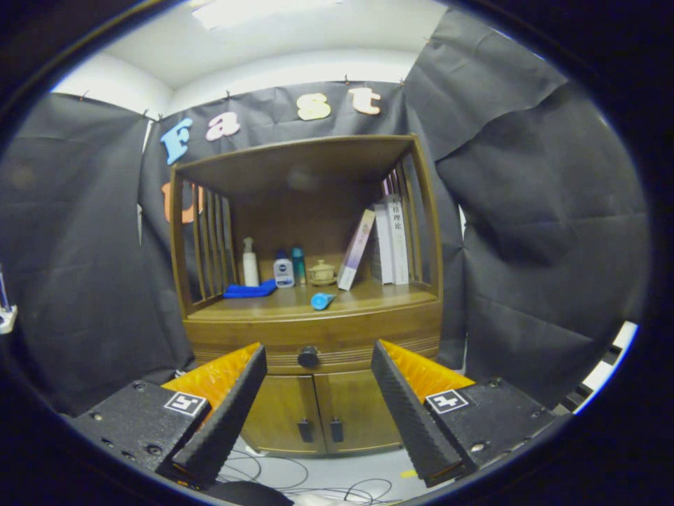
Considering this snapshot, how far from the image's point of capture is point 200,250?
505mm

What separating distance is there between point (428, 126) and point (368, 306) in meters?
1.173

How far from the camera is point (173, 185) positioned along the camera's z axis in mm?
395

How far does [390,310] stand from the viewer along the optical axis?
408mm

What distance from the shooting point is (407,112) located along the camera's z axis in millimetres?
1064

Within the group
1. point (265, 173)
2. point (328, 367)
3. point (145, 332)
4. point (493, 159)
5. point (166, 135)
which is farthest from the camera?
point (166, 135)

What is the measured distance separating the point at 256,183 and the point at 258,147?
0.732ft

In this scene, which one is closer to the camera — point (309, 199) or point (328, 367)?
point (328, 367)

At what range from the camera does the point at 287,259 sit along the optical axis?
28.36 inches

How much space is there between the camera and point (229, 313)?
0.439 meters

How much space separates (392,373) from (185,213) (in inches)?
49.41

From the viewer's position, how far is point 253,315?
16.88 inches

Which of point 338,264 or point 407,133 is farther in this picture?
point 407,133

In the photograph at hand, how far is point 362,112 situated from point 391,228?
98.9 cm

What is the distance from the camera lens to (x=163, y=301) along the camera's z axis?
3.177 feet

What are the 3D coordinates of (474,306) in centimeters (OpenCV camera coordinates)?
(65.5, 28.5, 89.5)

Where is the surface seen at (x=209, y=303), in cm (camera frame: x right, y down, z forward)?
(-32.9, 15.0, 50.8)
